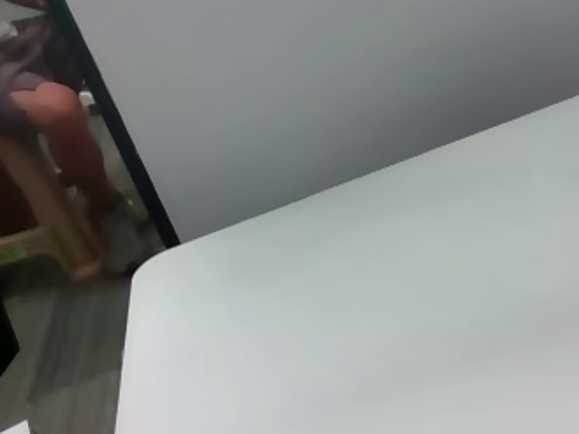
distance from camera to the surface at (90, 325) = 2.371 m
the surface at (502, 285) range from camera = 0.606 m
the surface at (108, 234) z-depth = 2.675 m
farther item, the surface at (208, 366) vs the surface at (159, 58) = the surface at (159, 58)
